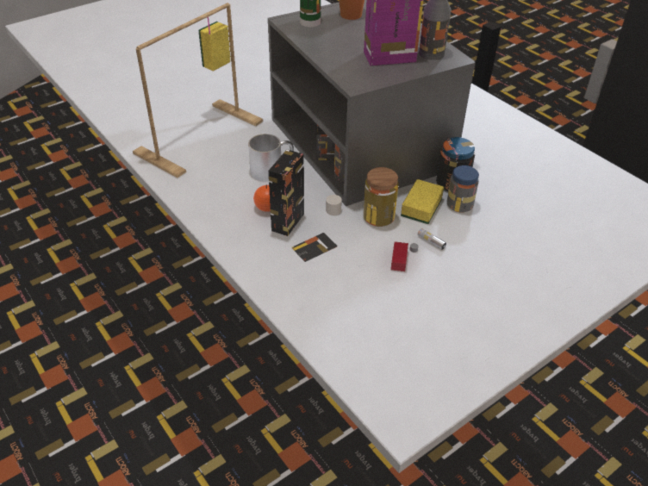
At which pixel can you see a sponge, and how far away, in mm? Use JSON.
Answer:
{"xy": [214, 46], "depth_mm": 1659}

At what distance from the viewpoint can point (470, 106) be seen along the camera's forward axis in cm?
189.1

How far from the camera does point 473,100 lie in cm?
191.4

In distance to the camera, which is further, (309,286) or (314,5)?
(314,5)

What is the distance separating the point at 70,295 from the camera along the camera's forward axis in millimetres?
2558

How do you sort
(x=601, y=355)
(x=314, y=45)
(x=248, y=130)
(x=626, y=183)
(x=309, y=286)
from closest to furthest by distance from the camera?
(x=309, y=286)
(x=314, y=45)
(x=626, y=183)
(x=248, y=130)
(x=601, y=355)

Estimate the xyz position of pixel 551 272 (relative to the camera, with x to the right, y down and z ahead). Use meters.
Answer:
(0.474, 0.062, 1.424)

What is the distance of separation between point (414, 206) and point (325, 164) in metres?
0.272

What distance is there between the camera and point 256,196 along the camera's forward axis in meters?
1.524

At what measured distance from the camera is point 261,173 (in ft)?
5.316

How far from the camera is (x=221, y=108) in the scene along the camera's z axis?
1.854m

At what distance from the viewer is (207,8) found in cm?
232.9

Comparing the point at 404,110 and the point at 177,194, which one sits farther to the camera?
the point at 177,194

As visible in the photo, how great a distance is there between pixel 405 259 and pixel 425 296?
0.091 metres

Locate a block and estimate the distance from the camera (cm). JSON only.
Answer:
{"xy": [399, 256], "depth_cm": 142.0}

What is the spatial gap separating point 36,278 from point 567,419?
198.2 cm

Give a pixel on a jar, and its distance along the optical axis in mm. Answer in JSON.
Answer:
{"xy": [463, 189], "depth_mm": 1508}

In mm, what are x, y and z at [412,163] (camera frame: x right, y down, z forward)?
(205, -185, 1589)

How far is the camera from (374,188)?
1450 millimetres

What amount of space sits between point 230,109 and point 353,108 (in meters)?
0.555
